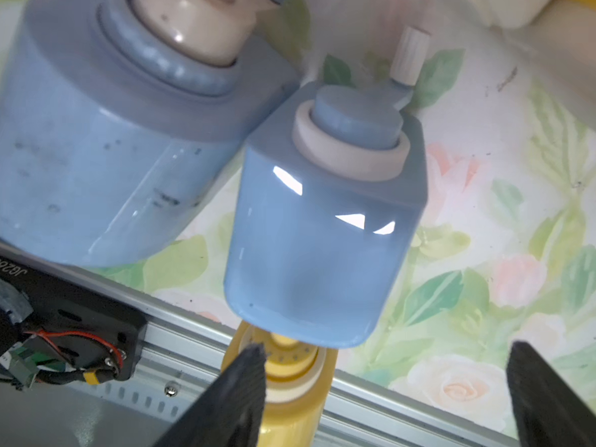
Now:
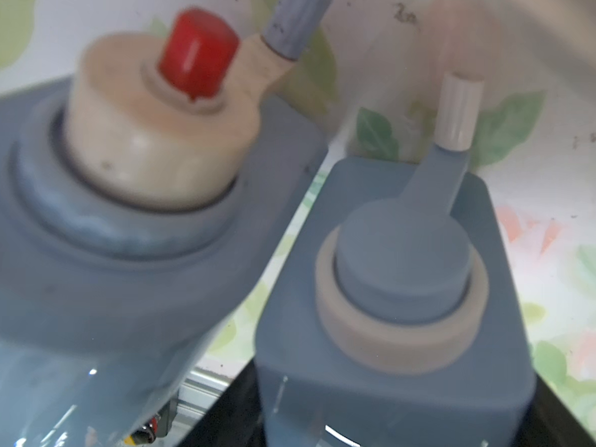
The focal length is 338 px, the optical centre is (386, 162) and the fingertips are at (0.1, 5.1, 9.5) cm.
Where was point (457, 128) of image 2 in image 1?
[409, 62]
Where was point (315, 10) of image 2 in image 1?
out of view
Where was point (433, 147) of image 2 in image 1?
[387, 82]
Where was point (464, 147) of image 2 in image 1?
[411, 82]
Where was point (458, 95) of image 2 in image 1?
[411, 38]
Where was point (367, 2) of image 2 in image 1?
out of view
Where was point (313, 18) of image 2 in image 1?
out of view
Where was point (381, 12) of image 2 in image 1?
out of view
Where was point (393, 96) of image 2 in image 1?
[352, 46]
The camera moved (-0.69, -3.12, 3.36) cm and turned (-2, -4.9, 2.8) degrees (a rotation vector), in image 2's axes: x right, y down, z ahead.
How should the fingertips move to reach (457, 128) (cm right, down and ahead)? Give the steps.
Same point in image 1: (409, 62)
Lens distortion: small, but non-square pixels can throw off triangulation
Depth ≈ 10.4 cm
Right of the camera = (x - centre x) · depth / focal length = (457 - 386) · 10.4 / 338 = 2.2 cm
Down from the camera = (y - centre y) · depth / focal length = (128 - 162) · 10.4 / 338 = -1.0 cm
Offset = (right, down, depth) - fingertips = (2.2, -1.0, 10.4) - (0.1, 5.1, 9.5) = (2.1, -6.1, 0.9) cm
Between the fingers? no
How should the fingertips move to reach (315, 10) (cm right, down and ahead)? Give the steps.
Same point in image 1: out of view, so can't triangulate
Depth ≈ 9.3 cm
Right of the camera ≈ -2.0 cm
Down from the camera ≈ -3.9 cm
Offset = (right, down, depth) - fingertips = (-2.0, -3.9, 9.3) - (0.1, 5.1, 9.5) = (-2.1, -9.0, -0.2) cm
Between the fingers? no
